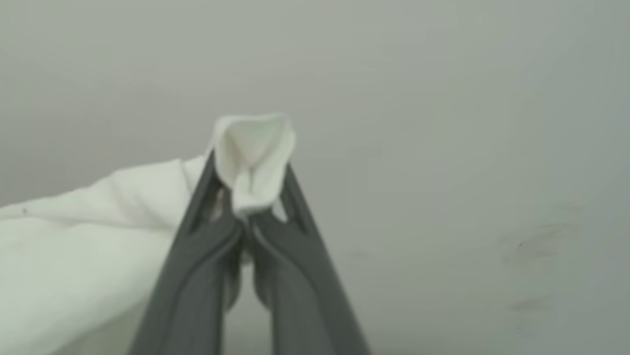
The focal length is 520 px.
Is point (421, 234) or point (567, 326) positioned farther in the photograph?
point (567, 326)

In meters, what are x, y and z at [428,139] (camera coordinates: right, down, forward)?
(0.113, -0.040, 0.535)

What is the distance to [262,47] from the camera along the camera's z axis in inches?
18.93

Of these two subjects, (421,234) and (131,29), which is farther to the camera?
(421,234)

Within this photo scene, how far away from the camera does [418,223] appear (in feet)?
1.927

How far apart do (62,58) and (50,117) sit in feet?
0.239

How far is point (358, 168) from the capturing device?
551mm

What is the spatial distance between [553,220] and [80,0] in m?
0.541

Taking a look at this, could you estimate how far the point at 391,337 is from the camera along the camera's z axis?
678 millimetres

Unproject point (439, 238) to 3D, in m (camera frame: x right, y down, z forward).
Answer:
(0.135, 0.066, 0.598)

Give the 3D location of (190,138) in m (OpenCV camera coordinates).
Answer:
(-0.132, -0.041, 0.528)

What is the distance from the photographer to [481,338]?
0.678 m

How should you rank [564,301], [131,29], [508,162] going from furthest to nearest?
[564,301] → [508,162] → [131,29]

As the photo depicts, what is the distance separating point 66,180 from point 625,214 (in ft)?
2.005

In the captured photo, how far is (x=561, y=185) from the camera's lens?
0.564 m

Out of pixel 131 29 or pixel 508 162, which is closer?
pixel 131 29

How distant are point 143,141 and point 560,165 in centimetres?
43.3

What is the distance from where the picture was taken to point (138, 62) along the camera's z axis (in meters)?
0.486

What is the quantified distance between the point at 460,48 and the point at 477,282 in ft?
0.932

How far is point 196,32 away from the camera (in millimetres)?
472

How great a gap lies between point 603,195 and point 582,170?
0.041 m

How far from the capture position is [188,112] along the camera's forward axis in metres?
0.514

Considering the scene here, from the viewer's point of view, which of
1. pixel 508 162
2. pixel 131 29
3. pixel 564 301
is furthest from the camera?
pixel 564 301
